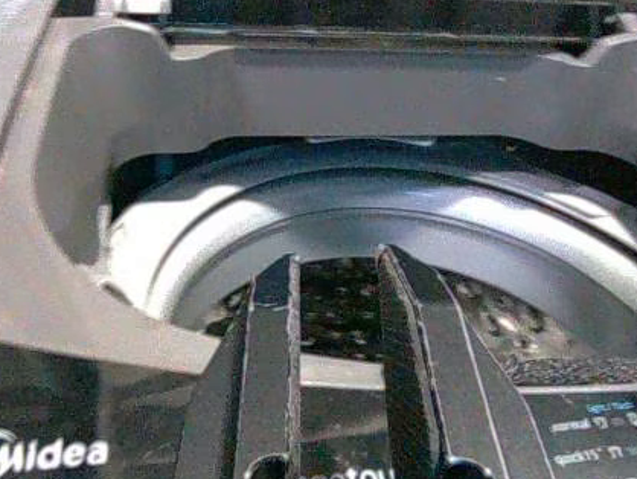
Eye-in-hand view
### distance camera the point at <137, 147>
38.5 centimeters

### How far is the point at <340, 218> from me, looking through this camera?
53.1 centimeters

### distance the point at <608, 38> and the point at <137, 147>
32.6 centimeters

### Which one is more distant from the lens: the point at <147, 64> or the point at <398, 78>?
The point at <398, 78>

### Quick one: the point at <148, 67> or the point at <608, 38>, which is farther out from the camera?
The point at <608, 38>

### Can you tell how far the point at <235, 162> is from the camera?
47.5 centimeters

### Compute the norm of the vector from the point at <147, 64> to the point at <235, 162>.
12.7 centimeters

